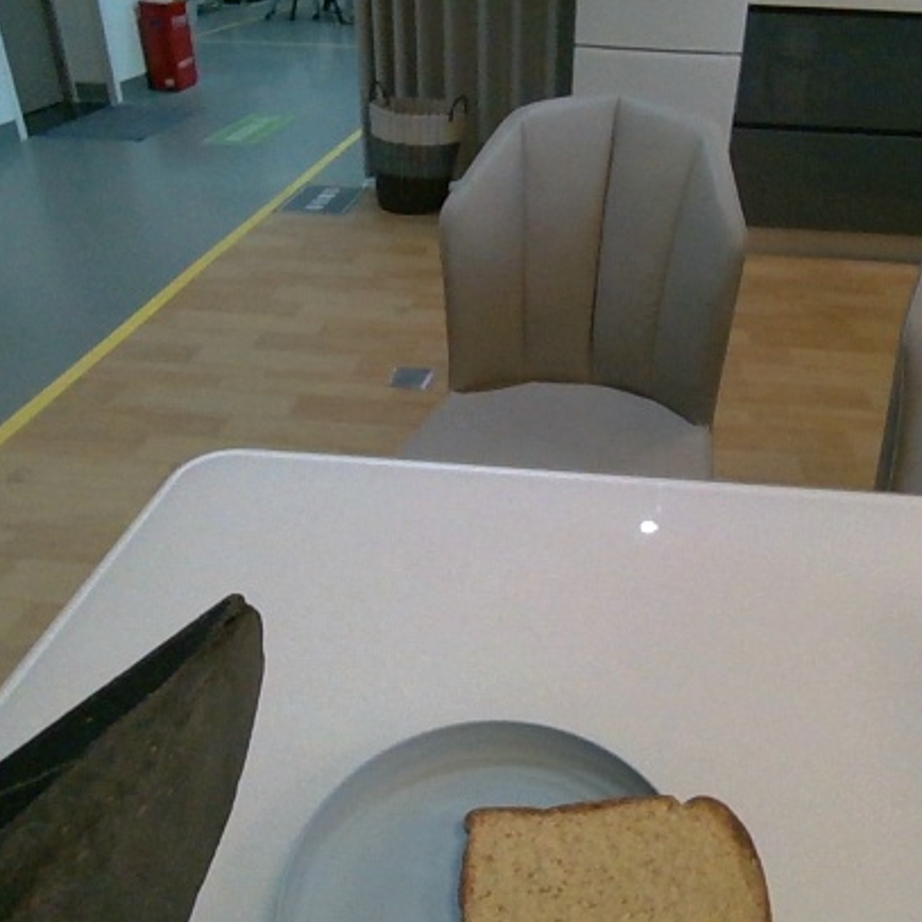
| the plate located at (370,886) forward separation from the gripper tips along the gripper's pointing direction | 20.1 cm |
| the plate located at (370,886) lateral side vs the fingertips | left |
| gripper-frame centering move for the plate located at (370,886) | 9.7 cm to the left and 34.5 cm down |
